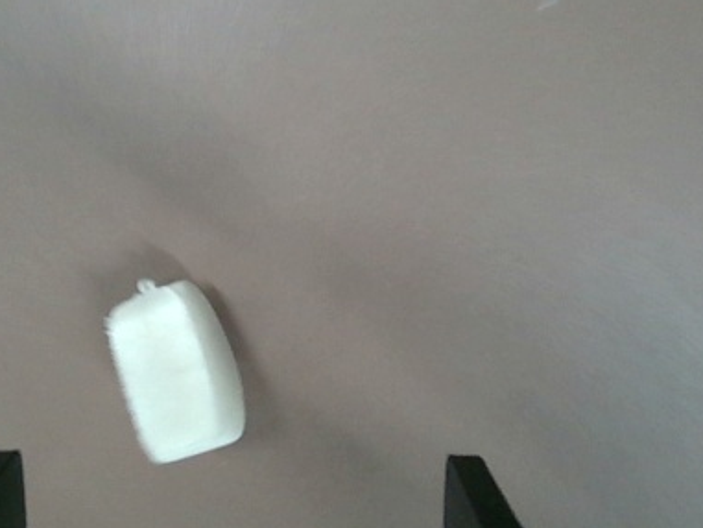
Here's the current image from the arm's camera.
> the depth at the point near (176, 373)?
25.7cm.
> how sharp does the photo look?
it's a bit soft and blurry, without much fine detail.
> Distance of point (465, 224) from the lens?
28.8cm.
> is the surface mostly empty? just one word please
yes
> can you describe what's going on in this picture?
a white, rounded block-like object with a small loop at one end is lying on a plain brownish-grey surface. two dark gripper tips poke in along the bottom edge, and the rest of the surface is mostly bare.
